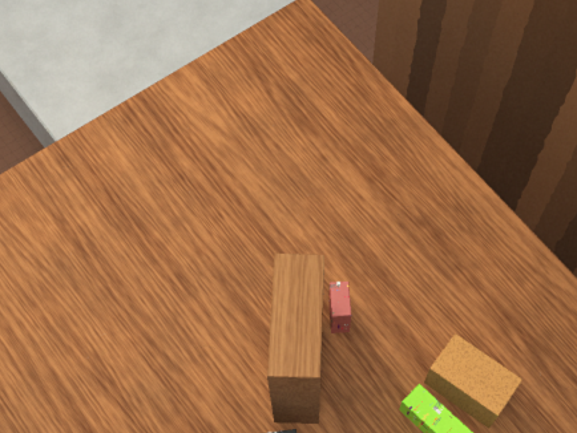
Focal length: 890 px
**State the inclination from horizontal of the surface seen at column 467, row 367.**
0°

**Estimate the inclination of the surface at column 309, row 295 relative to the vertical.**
90°

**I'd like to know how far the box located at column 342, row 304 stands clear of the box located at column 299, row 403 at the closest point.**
0.8 cm

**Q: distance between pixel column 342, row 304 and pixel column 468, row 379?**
16.0 cm

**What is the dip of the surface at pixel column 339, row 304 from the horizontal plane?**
0°

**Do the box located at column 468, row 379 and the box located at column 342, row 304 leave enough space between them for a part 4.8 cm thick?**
yes

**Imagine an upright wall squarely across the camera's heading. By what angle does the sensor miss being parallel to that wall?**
63°

